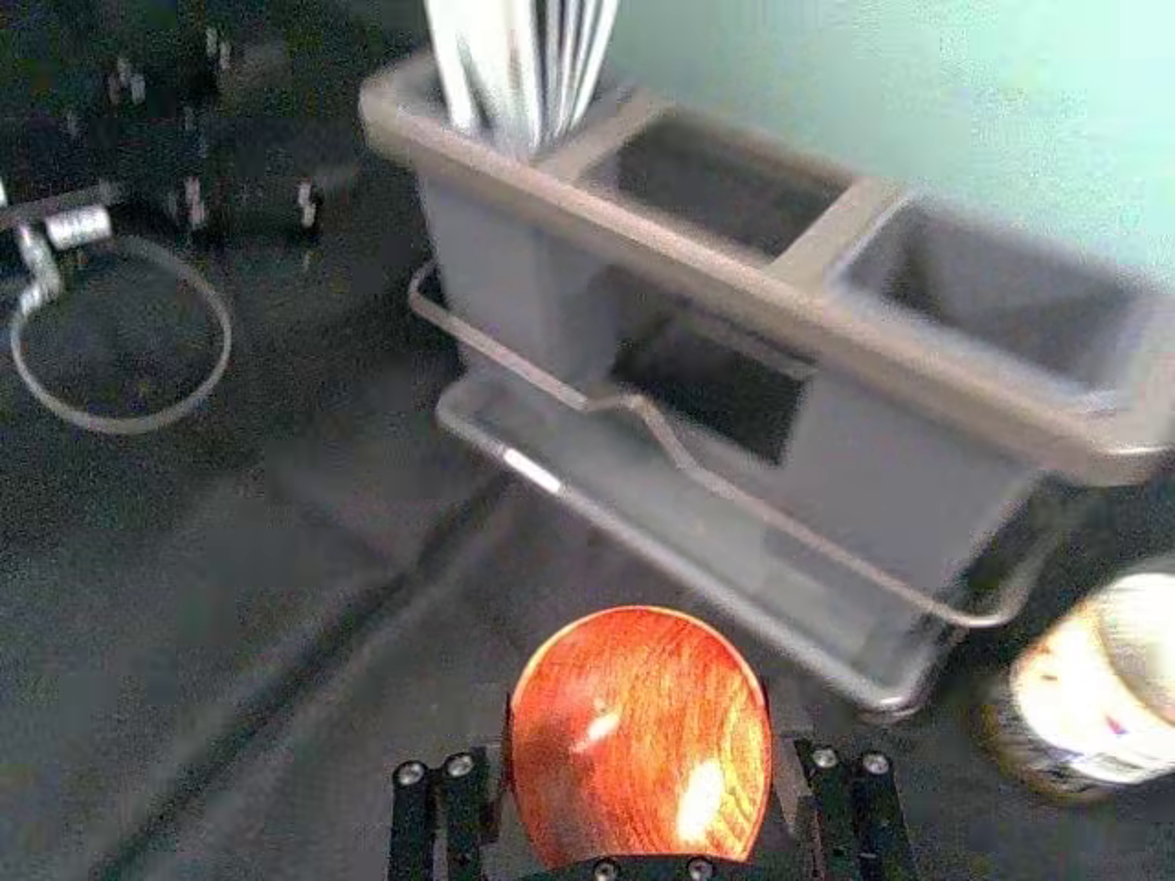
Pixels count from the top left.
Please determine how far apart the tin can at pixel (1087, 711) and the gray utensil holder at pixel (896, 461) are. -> 0.095 m
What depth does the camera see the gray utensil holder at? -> 0.189 m
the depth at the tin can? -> 0.204 m
